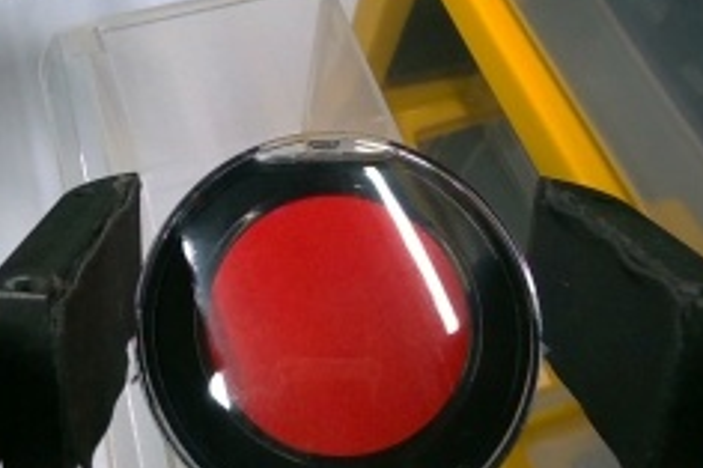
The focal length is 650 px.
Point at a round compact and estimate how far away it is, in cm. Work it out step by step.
Pixel: (341, 317)
Edge pixels: (138, 324), (537, 333)
Size in pixels = √((537 - 138)² + (333 - 324)²) = 399 px
Actual size ≈ 5.0 cm
Depth = focal length × actual size / size in pixels = 650 × 5.0 / 399 = 8.1 cm
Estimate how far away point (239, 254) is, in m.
0.087
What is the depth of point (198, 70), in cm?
19.5
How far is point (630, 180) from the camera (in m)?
0.134
